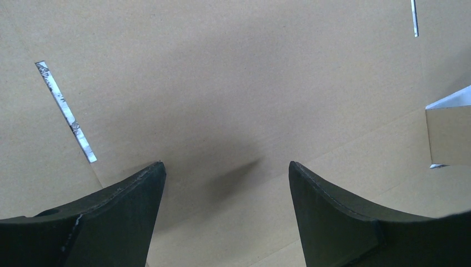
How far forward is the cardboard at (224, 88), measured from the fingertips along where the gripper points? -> around 4.2cm
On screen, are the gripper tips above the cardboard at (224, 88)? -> no
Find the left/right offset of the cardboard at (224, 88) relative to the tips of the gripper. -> left: 0.1cm
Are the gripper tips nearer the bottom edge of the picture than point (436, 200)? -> no
